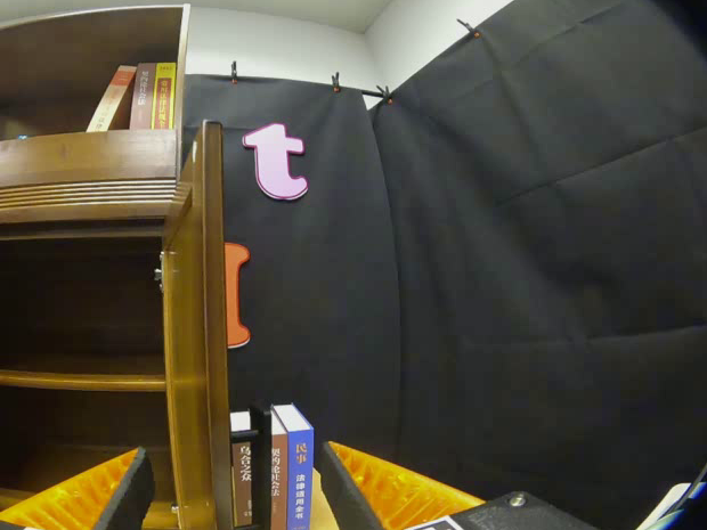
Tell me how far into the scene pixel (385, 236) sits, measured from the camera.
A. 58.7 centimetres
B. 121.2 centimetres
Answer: B
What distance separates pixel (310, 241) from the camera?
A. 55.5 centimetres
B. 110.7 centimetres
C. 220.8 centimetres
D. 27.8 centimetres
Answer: B
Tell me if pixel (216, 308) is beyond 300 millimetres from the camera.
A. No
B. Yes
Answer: A
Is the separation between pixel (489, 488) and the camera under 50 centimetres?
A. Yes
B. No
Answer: B
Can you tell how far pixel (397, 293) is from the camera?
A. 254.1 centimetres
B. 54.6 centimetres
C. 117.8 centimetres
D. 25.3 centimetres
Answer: C
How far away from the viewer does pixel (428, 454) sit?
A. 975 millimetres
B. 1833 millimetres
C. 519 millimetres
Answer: A
